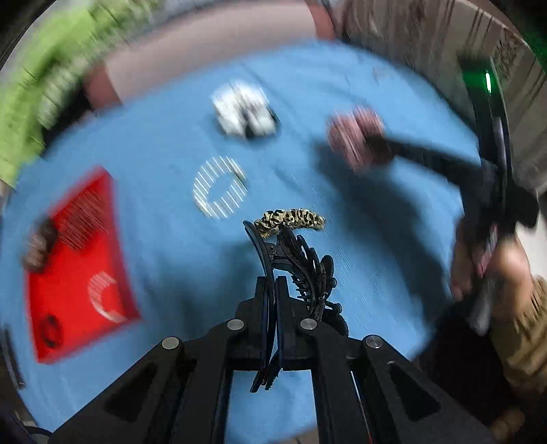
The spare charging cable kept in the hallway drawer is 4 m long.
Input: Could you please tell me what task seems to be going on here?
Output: Hair scrunchies seem to be getting picked up with grippers and sorted into a box.
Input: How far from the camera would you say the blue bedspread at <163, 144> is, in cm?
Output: 28.3
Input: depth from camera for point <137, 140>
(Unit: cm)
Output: 29.7
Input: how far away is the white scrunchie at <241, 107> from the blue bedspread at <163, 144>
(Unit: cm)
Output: 13.7
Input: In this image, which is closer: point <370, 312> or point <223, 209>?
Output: point <370, 312>
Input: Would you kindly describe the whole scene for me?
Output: A blue, light-patterned cloth is spread out with several scrunchies and hair ties lying on it, and an open red box holding a few more sits on the left. A black gripper reaches in from the bottom near a dark scrunchie and a patterned tan one. On the right, a hand holds another black gripper close to a pinkish scrunchie.
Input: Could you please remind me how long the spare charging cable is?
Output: It is 4 m long.
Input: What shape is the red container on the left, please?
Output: Rectangular, like an open box.
